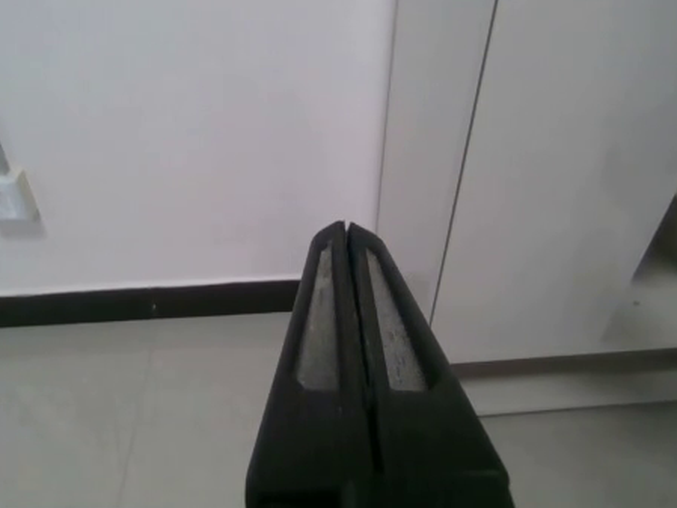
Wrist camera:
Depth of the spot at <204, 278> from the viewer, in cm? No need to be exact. 59 cm or so.
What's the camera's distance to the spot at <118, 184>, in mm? Roughly 513 mm.
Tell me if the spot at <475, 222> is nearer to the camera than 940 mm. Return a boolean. true
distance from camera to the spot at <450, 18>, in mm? 339 mm from the camera.
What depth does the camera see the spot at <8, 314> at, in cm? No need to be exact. Roughly 57 cm.
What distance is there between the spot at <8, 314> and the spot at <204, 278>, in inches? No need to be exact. Roughly 10 in in a straight line.
